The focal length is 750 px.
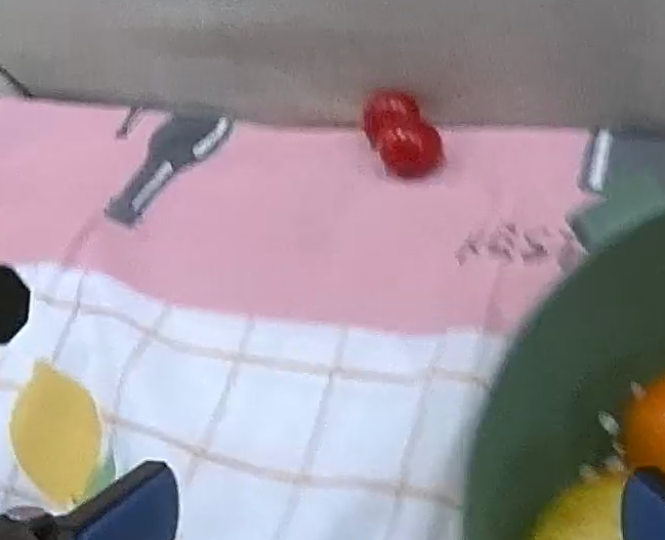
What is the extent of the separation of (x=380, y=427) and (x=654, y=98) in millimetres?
199

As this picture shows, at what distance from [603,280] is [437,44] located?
189 millimetres

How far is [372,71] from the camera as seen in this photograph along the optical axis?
1.328 feet

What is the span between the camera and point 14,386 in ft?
1.139

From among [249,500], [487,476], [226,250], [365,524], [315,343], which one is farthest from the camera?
[226,250]

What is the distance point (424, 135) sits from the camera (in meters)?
0.375

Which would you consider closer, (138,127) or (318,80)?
(318,80)

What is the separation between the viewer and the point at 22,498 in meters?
0.324

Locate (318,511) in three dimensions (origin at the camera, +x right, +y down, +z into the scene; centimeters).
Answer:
(-0.6, 9.2, 29.0)

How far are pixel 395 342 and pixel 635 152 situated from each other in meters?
0.145

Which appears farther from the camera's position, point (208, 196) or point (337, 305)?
point (208, 196)

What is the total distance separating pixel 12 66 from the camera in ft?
1.831

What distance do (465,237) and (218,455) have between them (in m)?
0.143

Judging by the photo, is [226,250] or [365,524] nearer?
[365,524]

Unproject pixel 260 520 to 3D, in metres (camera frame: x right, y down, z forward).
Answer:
(-0.029, 0.098, 0.297)

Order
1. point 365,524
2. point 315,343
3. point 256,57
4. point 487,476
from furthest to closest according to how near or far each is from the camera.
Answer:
1. point 256,57
2. point 315,343
3. point 365,524
4. point 487,476

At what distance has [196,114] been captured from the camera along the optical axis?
485mm

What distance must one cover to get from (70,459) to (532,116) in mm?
275

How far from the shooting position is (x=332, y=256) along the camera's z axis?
0.364 meters

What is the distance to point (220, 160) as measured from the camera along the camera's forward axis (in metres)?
0.446

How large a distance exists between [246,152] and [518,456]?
27.3cm

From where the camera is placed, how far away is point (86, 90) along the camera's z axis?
0.527 m

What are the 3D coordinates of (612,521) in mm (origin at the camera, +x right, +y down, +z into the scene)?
(75, 68, 195)
